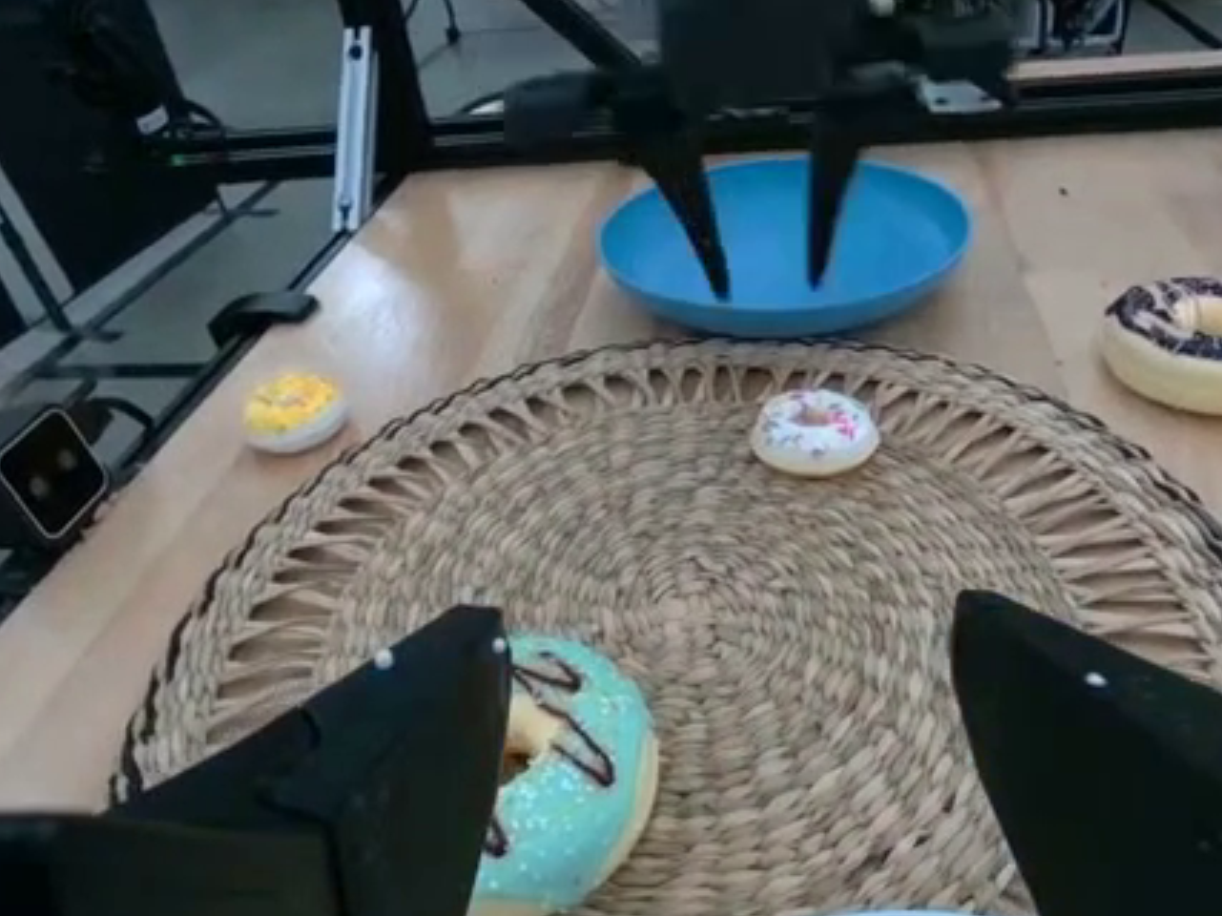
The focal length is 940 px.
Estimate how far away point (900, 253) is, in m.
0.498
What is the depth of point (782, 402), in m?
0.369
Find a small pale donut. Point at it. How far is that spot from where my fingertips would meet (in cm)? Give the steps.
Where the fingertips would meet: at (742, 638), depth: about 10.9 cm
Small pale donut: at (817, 436), depth: about 35.1 cm
Ahead = object depth - fingertip depth = 35.1 - 10.9 = 24.2 cm
Right of the fingertips: about 5.1 cm
Down from the fingertips: about -3.5 cm
Straight-line distance = sqrt(ahead^2 + right^2 + down^2) = sqrt(24.2^2 + 5.1^2 + (-3.5)^2) = 25.0 cm
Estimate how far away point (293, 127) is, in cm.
77.2
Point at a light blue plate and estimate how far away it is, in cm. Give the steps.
Position in the image: (905, 224)
Opposite edges: (602, 247), (965, 247)
Apparent size = 965 - 602 = 363 px
Actual size: about 18.7 cm
Depth = focal length * actual size / apparent size = 940 * 18.7 / 363 = 48.4 cm
